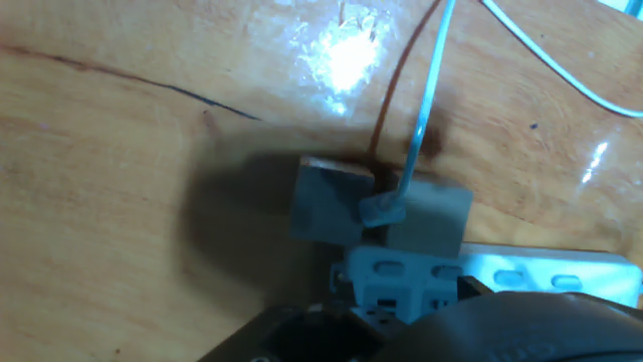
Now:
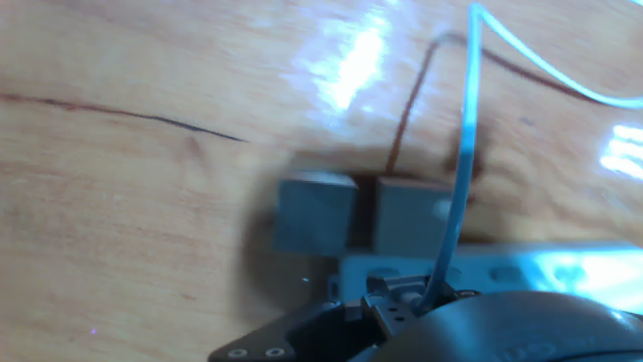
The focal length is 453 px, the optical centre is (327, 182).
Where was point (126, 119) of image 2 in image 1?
[139, 85]
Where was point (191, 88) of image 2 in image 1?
[209, 61]
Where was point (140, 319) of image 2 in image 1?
[137, 288]
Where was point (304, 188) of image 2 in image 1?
[322, 172]
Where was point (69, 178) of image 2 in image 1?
[75, 141]
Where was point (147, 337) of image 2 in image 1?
[143, 306]
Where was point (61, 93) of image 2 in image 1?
[74, 52]
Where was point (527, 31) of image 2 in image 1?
[546, 37]
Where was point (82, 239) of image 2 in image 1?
[84, 204]
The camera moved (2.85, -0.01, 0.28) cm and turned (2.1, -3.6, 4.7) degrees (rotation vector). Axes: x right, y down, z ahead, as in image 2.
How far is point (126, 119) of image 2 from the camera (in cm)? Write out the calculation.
Same point in image 1: (139, 85)
Lens distortion: small
Corrected for the turn = (139, 85) rotated by (-2.1, 3.6, -4.7) degrees = (166, 118)
Parallax in x = 166 − 126 = 40 px
Pixels from centre = 166 − 327 = -161 px
Depth = (focal length × move right − pixels from centre × move ahead) ÷ parallax = (453 × 2.85 − (-161) × 0.28) ÷ 40 = (1291.05 − (-45.08)) ÷ 40 = 1336.13 ÷ 40 = 33.4 cm
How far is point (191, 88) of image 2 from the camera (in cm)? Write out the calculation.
Same point in image 1: (209, 61)
Lens distortion: small
Corrected for the turn = (209, 61) rotated by (-2.1, 3.6, -4.7) degrees = (231, 89)
Parallax in x = 231 − 191 = 40 px
Pixels from centre = 231 − 327 = -96 px
Depth = (focal length × move right − pixels from centre × move ahead) ÷ parallax = (453 × 2.85 − (-96) × 0.28) ÷ 40 = (1291.05 − (-26.88)) ÷ 40 = 1317.93 ÷ 40 = 32.9 cm
